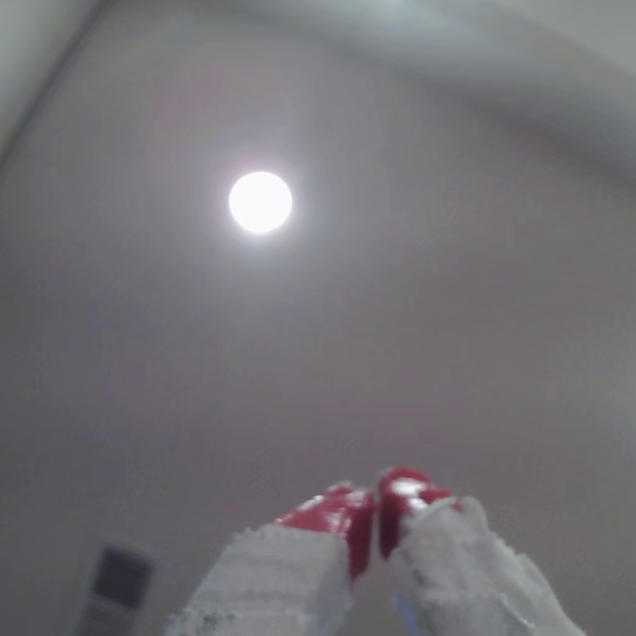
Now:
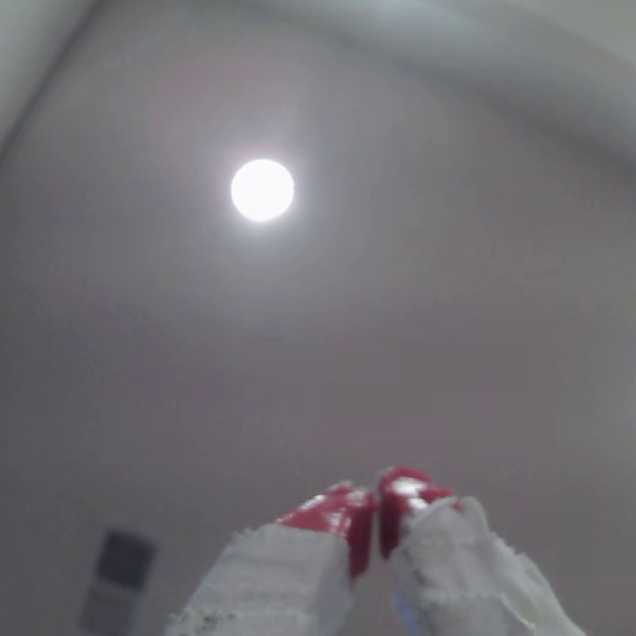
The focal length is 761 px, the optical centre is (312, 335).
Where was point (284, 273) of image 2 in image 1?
[281, 283]
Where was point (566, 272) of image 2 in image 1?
[563, 282]
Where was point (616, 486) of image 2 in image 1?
[613, 495]
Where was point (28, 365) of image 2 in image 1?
[26, 374]
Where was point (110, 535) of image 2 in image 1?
[107, 552]
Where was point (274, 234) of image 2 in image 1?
[272, 244]
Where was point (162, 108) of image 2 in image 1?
[160, 118]
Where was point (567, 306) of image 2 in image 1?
[564, 316]
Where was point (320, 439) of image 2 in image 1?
[317, 449]
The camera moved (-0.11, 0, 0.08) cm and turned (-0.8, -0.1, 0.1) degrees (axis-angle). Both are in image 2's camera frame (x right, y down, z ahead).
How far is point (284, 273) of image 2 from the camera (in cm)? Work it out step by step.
Same point in image 1: (281, 283)
Lens distortion: small
With the camera's turn undone = (281, 283) rotated by (0.8, 0.1, -0.1) degrees = (282, 272)
Parallax in x = 282 - 284 = -2 px, too small to triangulate
Depth by eye ≈ 102.5 cm
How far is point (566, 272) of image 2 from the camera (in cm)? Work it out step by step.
Same point in image 1: (563, 282)
Lens distortion: too large to triangulate
Depth by eye ≈ 107.8 cm
